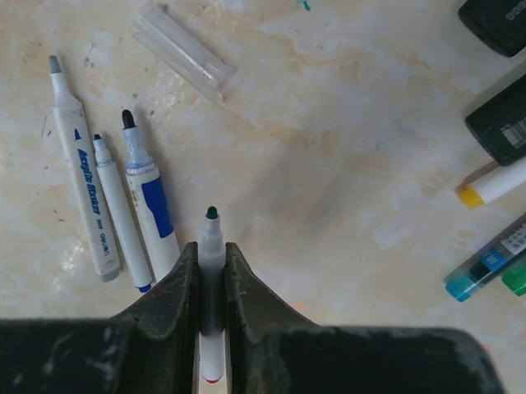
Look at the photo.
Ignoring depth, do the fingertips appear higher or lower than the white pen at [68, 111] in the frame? The fingertips are lower in the frame.
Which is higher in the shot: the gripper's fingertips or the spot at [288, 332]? The gripper's fingertips are higher in the shot.
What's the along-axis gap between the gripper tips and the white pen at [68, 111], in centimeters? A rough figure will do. Something like 5 cm.
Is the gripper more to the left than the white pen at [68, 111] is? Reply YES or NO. NO
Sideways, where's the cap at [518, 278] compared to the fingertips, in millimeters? Looks like 128 mm right.
